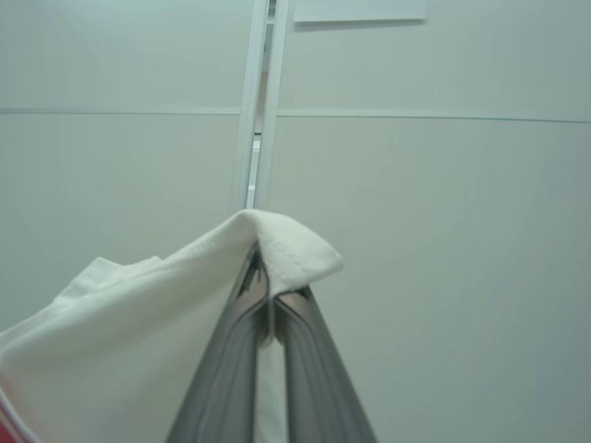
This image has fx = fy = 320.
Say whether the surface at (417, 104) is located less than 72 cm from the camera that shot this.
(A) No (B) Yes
(B)
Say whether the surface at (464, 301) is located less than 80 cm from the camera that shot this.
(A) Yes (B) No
(A)
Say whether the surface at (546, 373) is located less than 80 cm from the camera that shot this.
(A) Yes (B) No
(A)
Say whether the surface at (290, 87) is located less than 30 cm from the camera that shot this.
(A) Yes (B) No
(B)
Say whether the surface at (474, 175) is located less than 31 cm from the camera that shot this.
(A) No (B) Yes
(A)
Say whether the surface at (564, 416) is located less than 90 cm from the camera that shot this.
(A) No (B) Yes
(B)
